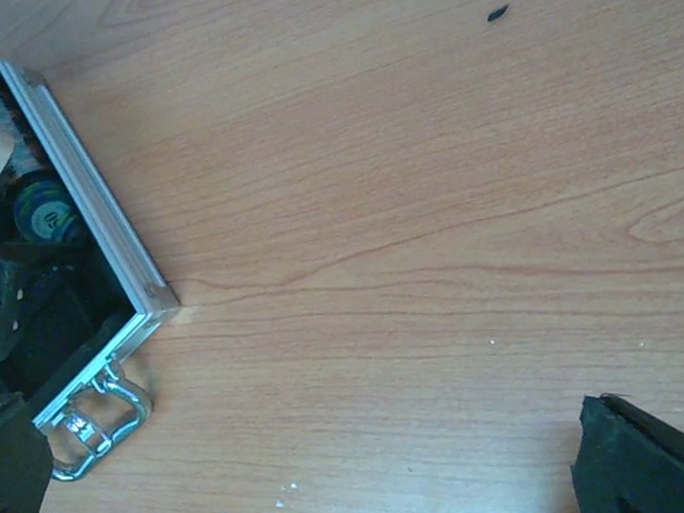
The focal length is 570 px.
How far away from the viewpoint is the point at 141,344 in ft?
1.161

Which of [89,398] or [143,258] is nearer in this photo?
[143,258]

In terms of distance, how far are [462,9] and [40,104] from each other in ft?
0.897

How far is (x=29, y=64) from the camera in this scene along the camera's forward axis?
15.21 inches

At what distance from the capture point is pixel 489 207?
26.2 cm

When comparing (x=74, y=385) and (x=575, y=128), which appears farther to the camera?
(x=74, y=385)

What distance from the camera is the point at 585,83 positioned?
242 millimetres

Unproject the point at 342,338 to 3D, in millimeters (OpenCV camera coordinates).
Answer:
(0, 42, 297)

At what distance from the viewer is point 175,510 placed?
13.83 inches

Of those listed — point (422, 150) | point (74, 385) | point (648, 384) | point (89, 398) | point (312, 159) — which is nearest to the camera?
point (648, 384)

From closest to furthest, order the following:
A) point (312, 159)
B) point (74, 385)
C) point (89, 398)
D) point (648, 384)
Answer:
point (648, 384) → point (312, 159) → point (74, 385) → point (89, 398)

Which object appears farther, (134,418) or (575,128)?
(134,418)

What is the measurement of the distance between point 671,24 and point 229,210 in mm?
226

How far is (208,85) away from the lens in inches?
12.69

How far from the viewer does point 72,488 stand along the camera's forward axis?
390 millimetres

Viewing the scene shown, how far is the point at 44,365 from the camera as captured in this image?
1.223ft

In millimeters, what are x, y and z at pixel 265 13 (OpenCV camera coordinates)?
(-42, -133, 303)

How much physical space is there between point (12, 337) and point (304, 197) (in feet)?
0.565

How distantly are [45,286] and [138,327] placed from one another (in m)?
0.059

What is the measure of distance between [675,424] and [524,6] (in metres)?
0.184

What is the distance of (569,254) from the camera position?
25.0cm

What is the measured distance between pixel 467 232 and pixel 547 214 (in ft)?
0.116

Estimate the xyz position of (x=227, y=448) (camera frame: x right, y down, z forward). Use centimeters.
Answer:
(-6.6, 11.0, 33.2)
